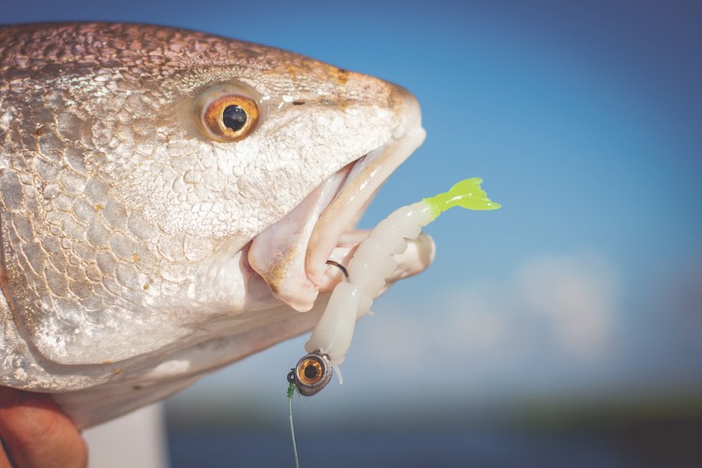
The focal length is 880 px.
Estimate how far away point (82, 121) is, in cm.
26.7
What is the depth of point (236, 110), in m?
0.267
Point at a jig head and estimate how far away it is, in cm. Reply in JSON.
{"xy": [311, 373], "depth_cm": 27.6}
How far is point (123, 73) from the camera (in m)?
0.275
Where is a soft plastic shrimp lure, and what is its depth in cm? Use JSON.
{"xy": [373, 280], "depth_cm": 27.4}
